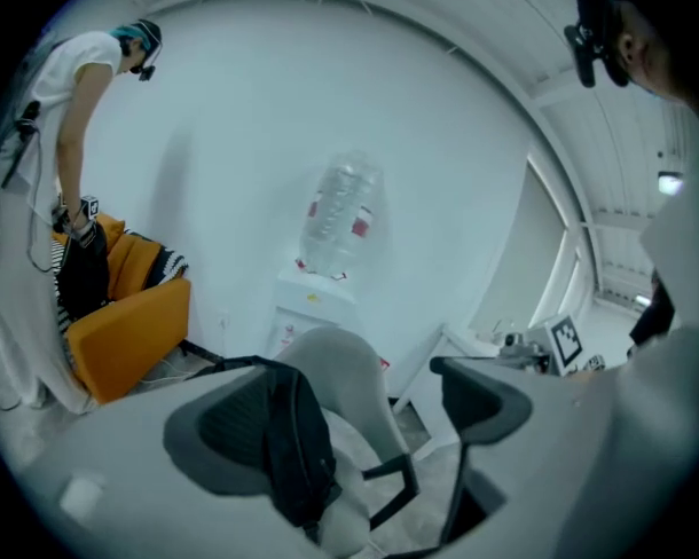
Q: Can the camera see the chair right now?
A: yes
